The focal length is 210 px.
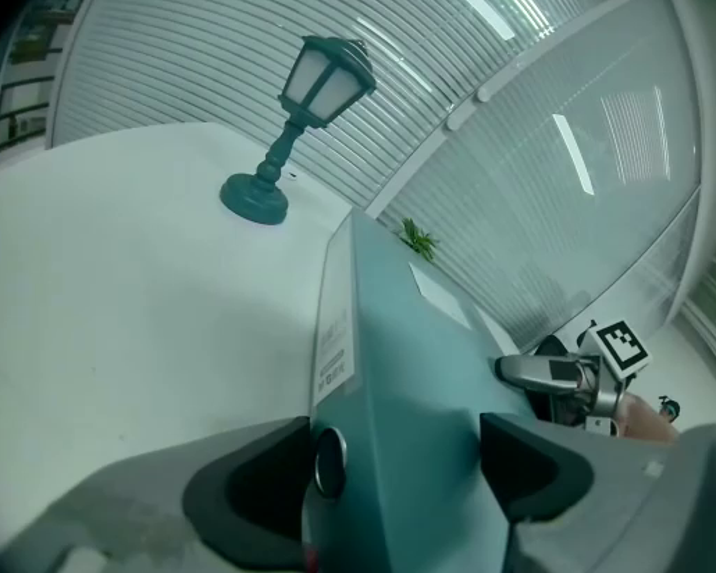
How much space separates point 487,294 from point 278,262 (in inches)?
27.86

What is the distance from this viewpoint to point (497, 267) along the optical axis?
0.59m

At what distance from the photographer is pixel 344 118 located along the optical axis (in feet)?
1.25

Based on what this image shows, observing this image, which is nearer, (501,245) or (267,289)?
(267,289)

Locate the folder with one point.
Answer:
(399, 409)

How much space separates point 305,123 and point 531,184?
0.59m

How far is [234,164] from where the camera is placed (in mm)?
269

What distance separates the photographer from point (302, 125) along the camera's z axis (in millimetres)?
169

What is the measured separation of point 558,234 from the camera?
0.50 m

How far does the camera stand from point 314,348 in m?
0.14

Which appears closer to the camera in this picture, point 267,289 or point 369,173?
point 267,289

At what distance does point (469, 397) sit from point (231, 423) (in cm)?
12.8

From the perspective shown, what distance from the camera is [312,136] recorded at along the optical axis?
40.0 centimetres

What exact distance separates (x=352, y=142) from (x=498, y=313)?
30.28 inches

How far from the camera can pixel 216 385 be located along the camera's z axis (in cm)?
9.0

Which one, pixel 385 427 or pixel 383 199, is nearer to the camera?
pixel 385 427

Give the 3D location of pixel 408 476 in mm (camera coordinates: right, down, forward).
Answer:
(16, 71, 58)

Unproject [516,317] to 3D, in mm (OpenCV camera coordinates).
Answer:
(671, 122, 734)
